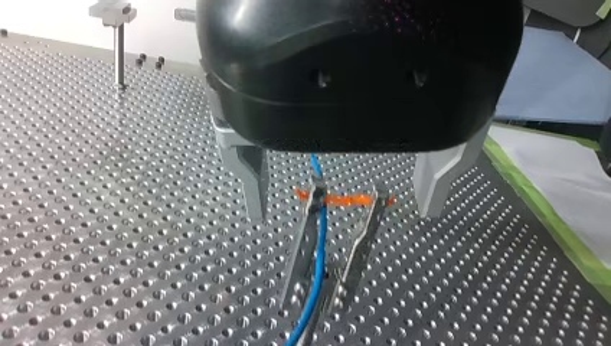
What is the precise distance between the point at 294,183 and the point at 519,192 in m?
0.32

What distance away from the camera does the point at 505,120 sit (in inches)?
34.81

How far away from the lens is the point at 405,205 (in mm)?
502

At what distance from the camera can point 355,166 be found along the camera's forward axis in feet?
1.83

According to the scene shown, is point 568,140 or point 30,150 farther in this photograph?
point 568,140

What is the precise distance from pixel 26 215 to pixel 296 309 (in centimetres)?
23.1

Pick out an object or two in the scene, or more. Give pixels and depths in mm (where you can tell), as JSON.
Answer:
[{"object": "blue cable", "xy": [322, 238]}, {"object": "two-pronged clip", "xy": [363, 238], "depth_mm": 175}]

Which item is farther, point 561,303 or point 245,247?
point 561,303

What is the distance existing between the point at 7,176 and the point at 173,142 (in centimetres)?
16.8

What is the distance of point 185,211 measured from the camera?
1.325 feet

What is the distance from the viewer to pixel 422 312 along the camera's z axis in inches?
14.10

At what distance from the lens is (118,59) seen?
1.974 ft

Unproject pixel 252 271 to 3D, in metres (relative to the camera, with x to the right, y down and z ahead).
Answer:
(-0.047, 0.069, 0.356)

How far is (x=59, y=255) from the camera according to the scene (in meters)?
0.33

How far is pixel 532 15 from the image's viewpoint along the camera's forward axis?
4.179ft

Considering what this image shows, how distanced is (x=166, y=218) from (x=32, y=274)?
0.11m

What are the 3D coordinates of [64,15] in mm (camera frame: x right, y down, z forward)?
(-417, -291, 743)

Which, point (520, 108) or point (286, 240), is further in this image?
point (520, 108)
